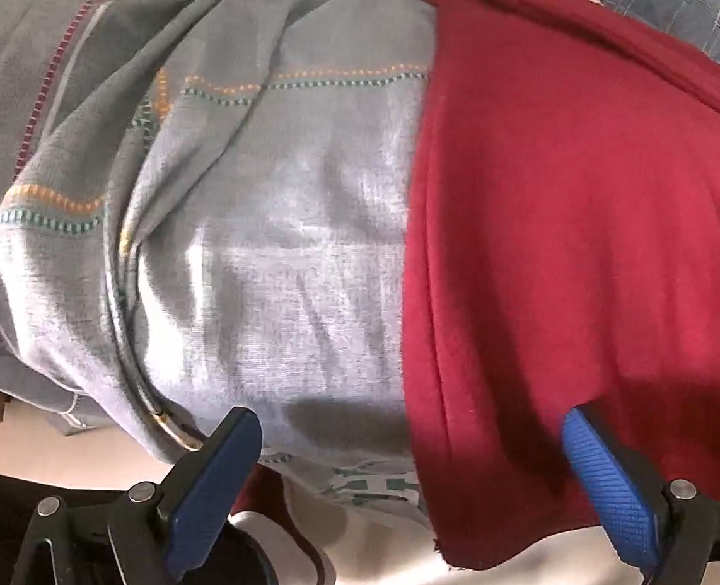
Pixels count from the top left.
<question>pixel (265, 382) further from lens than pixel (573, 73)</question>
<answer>No.</answer>
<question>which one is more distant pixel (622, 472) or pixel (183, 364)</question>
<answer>pixel (183, 364)</answer>
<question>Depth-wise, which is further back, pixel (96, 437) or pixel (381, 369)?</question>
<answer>pixel (96, 437)</answer>
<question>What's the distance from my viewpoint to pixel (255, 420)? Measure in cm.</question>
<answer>10.9</answer>
